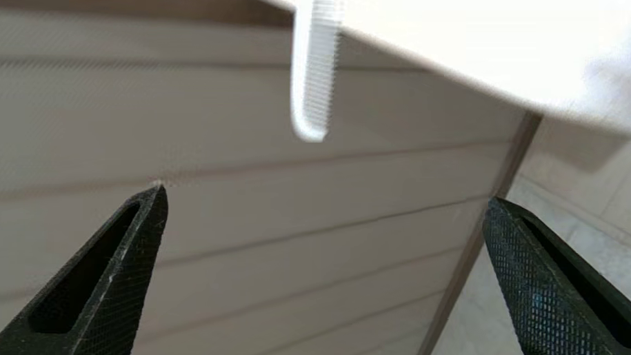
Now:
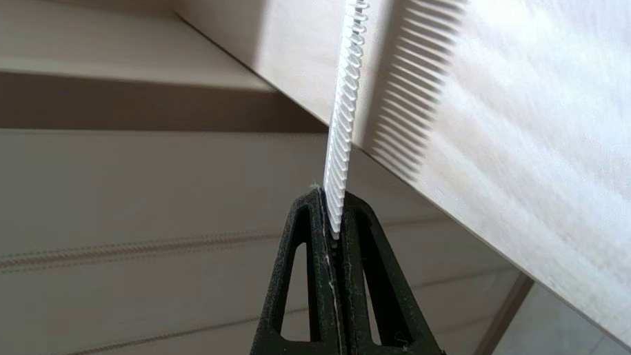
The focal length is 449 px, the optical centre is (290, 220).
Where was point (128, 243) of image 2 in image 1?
[128, 175]
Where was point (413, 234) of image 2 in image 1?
[382, 163]
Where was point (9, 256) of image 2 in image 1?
[28, 188]
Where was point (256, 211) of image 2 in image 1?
[237, 143]
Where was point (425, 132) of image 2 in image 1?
out of view
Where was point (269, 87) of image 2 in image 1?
out of view
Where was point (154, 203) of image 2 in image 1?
[147, 136]
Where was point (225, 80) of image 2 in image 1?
out of view
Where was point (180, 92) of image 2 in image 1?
out of view
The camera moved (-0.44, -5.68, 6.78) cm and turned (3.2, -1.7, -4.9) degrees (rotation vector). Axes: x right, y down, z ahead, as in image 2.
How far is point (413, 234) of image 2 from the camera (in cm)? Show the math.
Same point in image 1: (382, 163)
Lens distortion: small
With the camera's turn undone = (382, 163) rotated by (-3.2, 1.7, 4.9) degrees = (399, 197)
Shift in y = 197 - 234 = -37 px
Pixels from centre = 197 - 220 = -23 px
Depth = (focal length * move down - pixels from centre * move ahead) / shift = (449 * (-5.68) - (-23) * 6.78) / (-37) = (-2550.32 - (-155.94)) / (-37) = -2394.38 / (-37) = 64.7 cm
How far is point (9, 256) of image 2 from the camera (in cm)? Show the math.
Same point in image 1: (28, 188)
Lens distortion: small
With the camera's turn undone = (28, 188) rotated by (-3.2, 1.7, 4.9) degrees = (49, 192)
Shift in y = 192 - 256 = -64 px
Pixels from centre = 192 - 220 = -28 px
Depth = (focal length * move down - pixels from centre * move ahead) / shift = (449 * (-5.68) - (-28) * 6.78) / (-64) = (-2550.32 - (-189.84)) / (-64) = -2360.48 / (-64) = 36.9 cm
